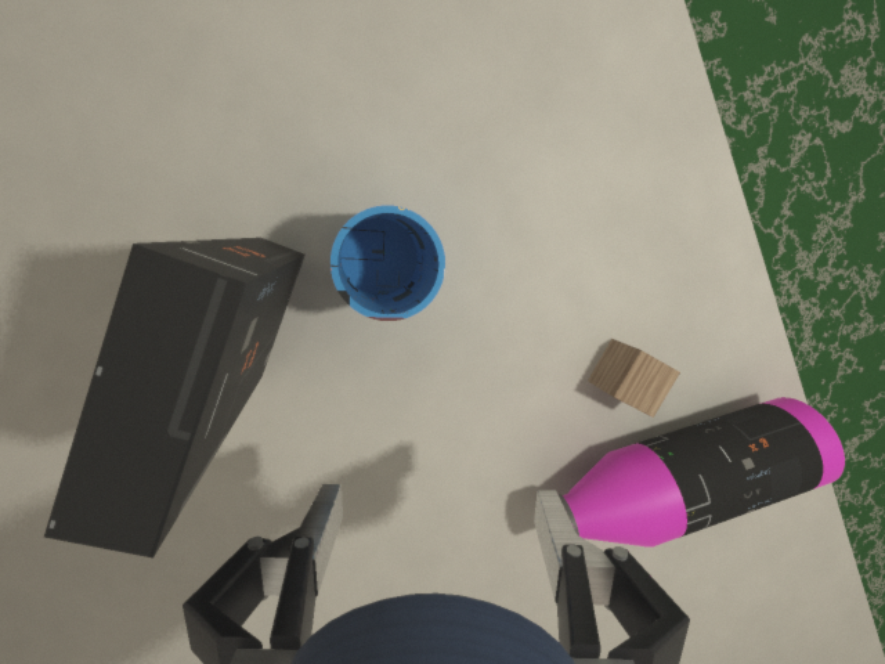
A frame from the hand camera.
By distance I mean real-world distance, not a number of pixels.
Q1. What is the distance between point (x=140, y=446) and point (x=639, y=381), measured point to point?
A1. Roughly 0.24 m.

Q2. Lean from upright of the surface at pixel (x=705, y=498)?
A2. Roughly 77 deg.

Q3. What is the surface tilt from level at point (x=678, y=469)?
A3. Roughly 51 deg.

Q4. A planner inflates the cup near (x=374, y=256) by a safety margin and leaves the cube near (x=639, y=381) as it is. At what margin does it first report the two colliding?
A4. Roughly 0.13 m.

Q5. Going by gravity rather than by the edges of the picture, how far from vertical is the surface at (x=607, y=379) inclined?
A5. Roughly 0 deg.

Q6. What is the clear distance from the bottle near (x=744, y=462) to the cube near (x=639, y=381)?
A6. Roughly 0.02 m.

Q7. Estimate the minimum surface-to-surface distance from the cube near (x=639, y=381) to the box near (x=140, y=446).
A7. Roughly 0.18 m.

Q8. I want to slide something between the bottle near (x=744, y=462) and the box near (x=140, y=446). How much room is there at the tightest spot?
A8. Roughly 0.17 m.

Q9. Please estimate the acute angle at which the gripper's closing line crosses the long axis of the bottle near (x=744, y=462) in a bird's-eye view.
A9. Roughly 14 deg.

